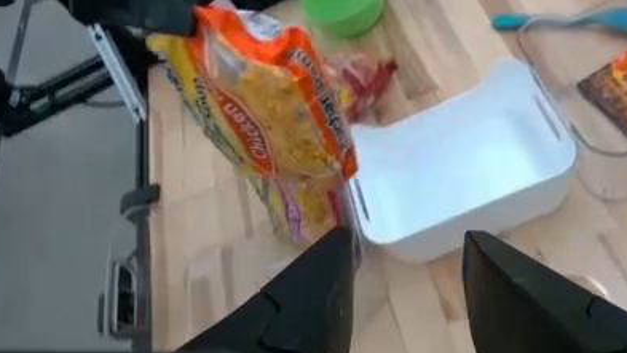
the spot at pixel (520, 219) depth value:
468 mm
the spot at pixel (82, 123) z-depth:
2371 mm
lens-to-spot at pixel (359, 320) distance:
504 mm
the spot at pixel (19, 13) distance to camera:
3201 mm
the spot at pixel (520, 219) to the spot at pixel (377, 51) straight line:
307 mm
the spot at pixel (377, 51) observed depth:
670 mm
